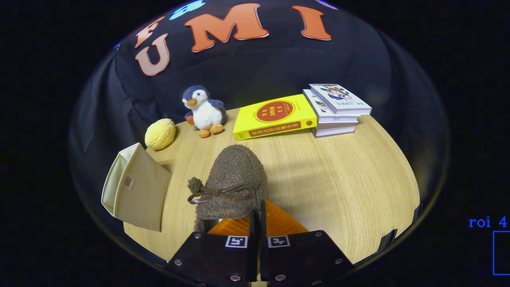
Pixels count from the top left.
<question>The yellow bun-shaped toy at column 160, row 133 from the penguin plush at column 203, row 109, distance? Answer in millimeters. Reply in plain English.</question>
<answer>~233 mm</answer>
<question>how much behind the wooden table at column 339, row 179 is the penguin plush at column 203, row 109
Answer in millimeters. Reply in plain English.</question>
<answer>Roughly 170 mm.</answer>
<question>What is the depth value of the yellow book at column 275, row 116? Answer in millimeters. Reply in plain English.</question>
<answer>Close to 387 mm.</answer>
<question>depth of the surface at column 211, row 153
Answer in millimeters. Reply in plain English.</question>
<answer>The camera is 408 mm from the surface at column 211, row 153.</answer>
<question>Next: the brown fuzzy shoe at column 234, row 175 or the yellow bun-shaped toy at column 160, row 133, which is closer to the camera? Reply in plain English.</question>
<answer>The brown fuzzy shoe, I think.</answer>
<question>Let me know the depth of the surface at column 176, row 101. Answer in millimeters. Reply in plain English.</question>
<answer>The camera is 656 mm from the surface at column 176, row 101.</answer>
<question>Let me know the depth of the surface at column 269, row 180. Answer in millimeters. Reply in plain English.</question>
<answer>Its depth is about 298 mm.</answer>
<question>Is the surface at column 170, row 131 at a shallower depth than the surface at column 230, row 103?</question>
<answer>yes</answer>
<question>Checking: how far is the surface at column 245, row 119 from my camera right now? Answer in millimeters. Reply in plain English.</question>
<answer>431 mm, roughly.</answer>
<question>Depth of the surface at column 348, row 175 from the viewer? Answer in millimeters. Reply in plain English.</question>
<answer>Somewhere near 251 mm.</answer>
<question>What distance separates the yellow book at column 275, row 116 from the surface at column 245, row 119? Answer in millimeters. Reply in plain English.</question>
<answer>About 105 mm, straight-line.</answer>
